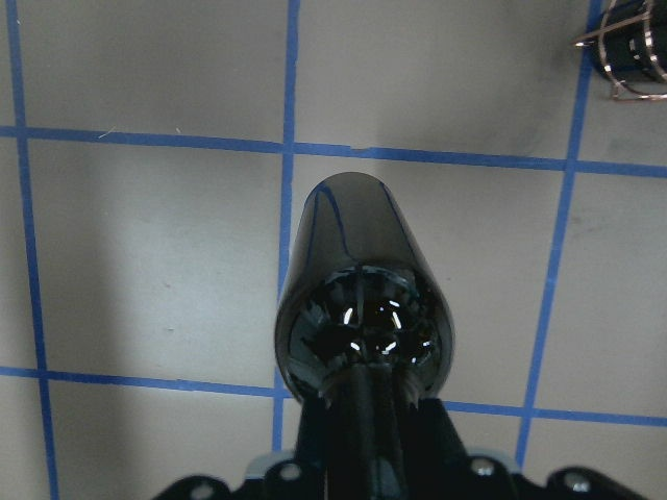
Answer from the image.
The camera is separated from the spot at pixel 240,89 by 0.402 m.
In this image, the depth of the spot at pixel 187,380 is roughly 0.466 m.
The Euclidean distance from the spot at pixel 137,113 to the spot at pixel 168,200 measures 0.078 m.
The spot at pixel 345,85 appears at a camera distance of 0.398 m.
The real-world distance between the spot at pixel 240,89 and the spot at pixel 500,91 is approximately 0.215 m.
